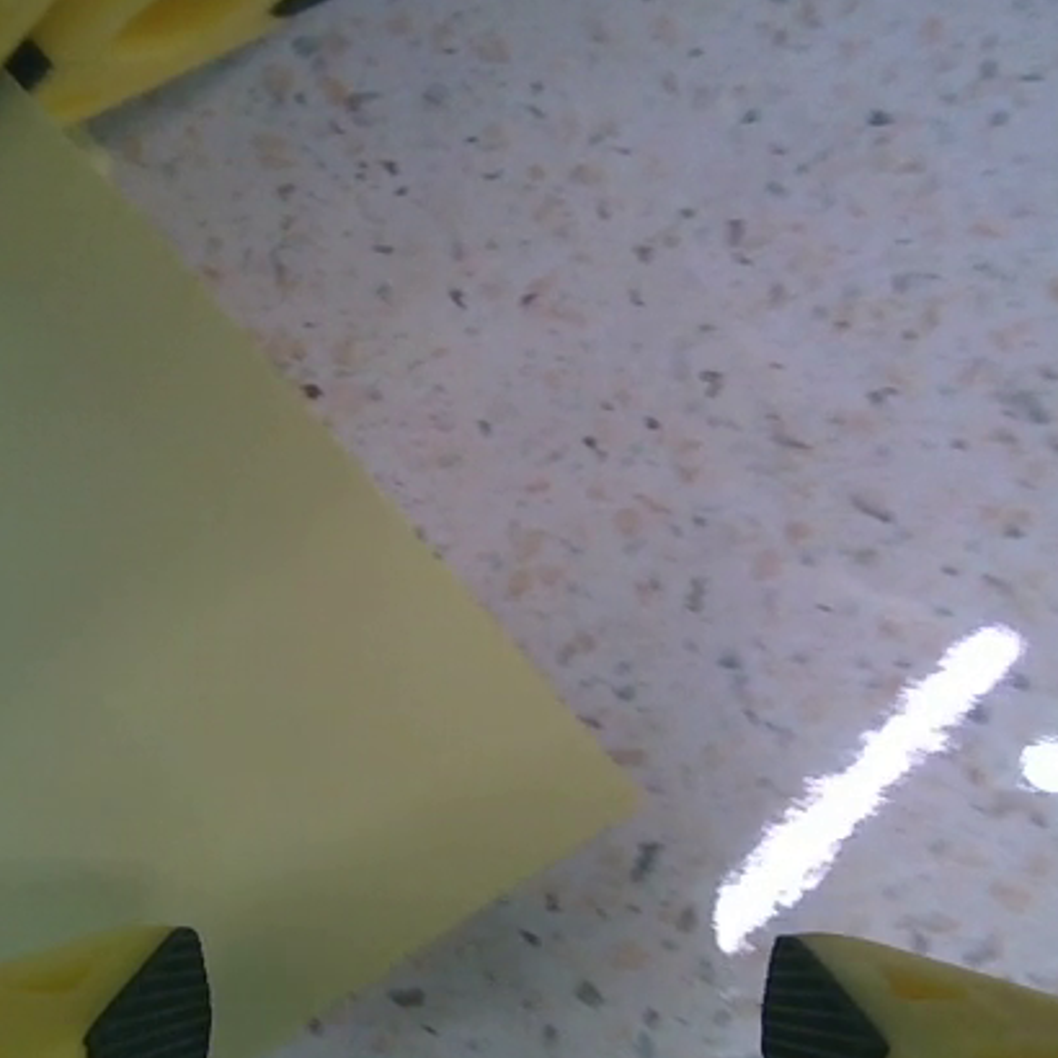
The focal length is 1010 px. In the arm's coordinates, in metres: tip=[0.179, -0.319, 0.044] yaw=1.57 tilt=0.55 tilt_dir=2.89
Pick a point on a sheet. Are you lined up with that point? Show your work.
Sheet: at (34, 587)
Spot straight below the gripper: (448, 902)
Offset right in the image ≈ -0.043 m
Offset up in the image ≈ 0.036 m
Image right, in the arm's axes = (cos(yaw), sin(yaw)) = (cos(1.57), sin(1.57)) = (0.001, 1.000)
Image up, in the arm's axes = (-sin(yaw), cos(yaw)) = (-1.000, 0.001)
Move = offset right × image right + offset up × image up = -0.043 × (0.001, 1.000) + 0.036 × (-1.000, 0.001) = (-0.036, -0.043) m
Target = tip + move = (0.179, -0.319) + (-0.036, -0.043) = (0.143, -0.362) m
Distance to move = √((-0.036)² + (-0.043)²) = 0.056 m
Lined up (within 0.02 m)? 0.056 ≥ 0.02, so no
